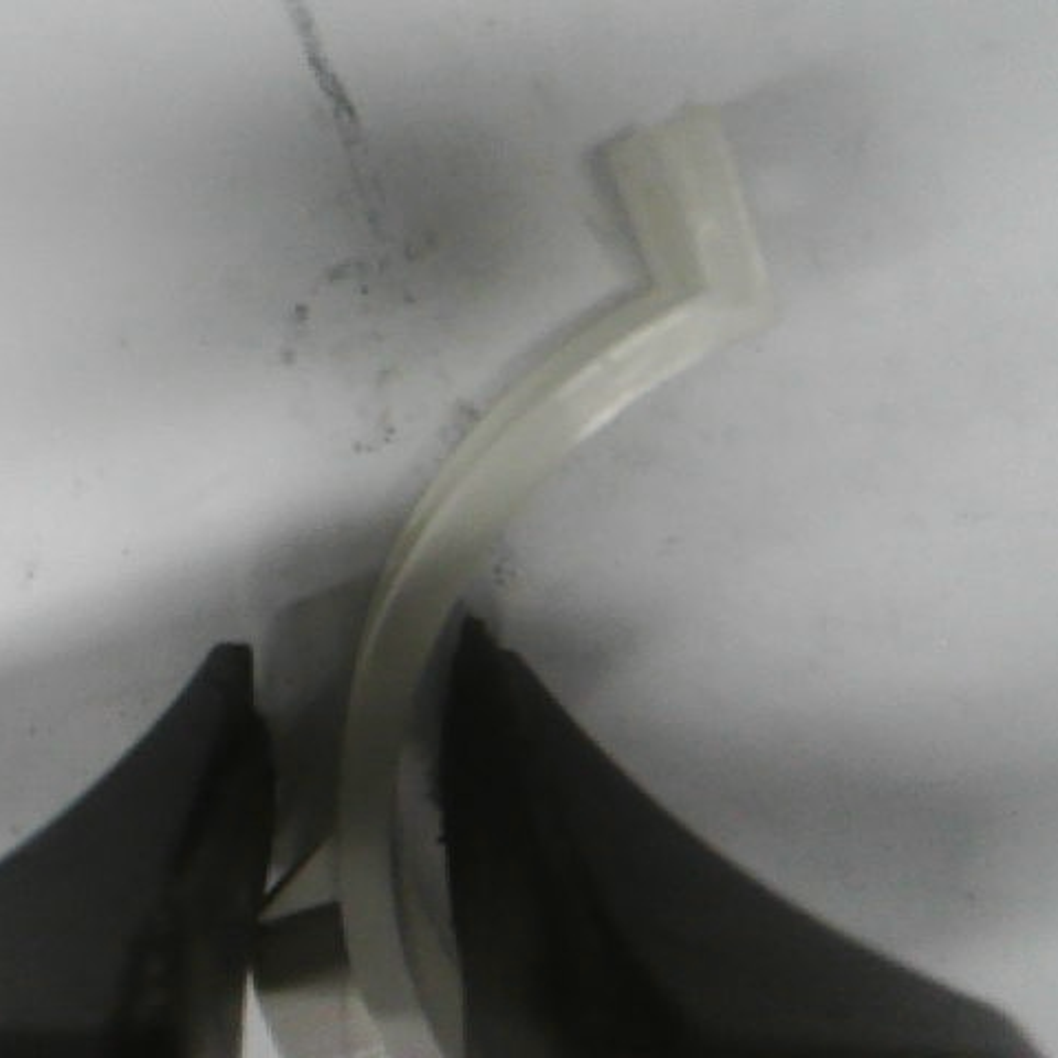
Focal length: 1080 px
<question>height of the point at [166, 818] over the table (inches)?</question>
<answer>1.7 inches.</answer>
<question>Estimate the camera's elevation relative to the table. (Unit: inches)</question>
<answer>4.7 inches.</answer>
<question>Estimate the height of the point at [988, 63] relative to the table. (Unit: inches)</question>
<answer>0.0 inches.</answer>
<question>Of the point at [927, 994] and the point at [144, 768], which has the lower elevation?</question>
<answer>The point at [144, 768].</answer>
